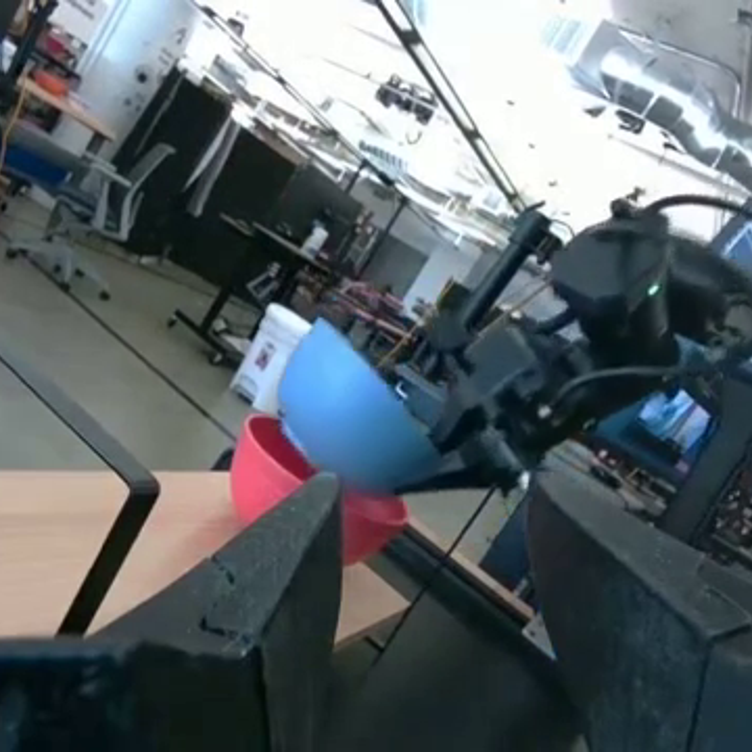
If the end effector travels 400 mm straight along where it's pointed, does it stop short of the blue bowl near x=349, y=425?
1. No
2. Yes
1.

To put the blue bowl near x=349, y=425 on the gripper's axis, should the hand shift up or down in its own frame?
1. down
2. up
1.

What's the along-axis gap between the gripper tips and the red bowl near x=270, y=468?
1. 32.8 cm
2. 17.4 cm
1.

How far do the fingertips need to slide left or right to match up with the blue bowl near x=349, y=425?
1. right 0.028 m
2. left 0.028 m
2.

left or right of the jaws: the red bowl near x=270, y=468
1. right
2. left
2.

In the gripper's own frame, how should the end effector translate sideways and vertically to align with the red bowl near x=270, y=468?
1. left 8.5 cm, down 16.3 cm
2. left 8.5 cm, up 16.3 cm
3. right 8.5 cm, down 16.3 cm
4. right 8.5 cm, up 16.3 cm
1.

